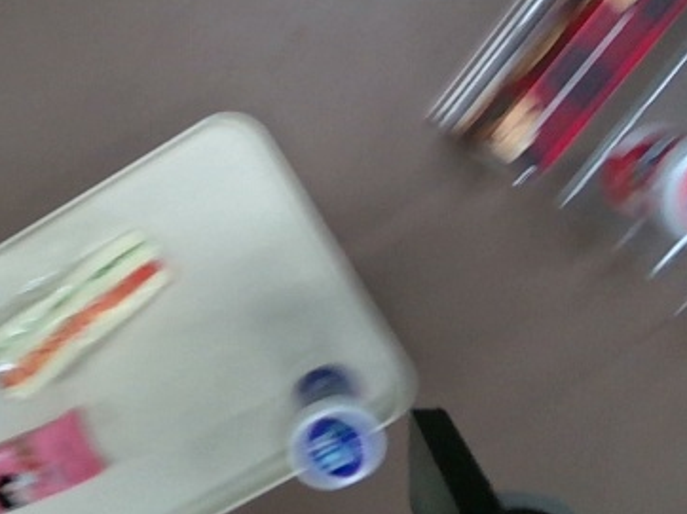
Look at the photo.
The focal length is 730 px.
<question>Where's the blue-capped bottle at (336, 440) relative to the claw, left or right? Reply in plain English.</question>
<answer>Going by the photo, right.</answer>
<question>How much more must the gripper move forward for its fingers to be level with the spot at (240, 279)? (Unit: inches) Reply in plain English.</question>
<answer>I'd say 15.3 in.</answer>
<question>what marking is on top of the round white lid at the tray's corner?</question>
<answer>a blue circle with pale markings</answer>
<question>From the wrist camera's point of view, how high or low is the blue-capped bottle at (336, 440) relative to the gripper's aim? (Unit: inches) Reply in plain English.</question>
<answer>Should be 6.6 in down.</answer>
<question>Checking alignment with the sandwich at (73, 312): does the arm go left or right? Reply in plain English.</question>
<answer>Looks like left.</answer>
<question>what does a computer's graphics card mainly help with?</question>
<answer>drawing images on the screen</answer>
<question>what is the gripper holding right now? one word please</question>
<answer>nothing</answer>
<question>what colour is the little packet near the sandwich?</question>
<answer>pink</answer>
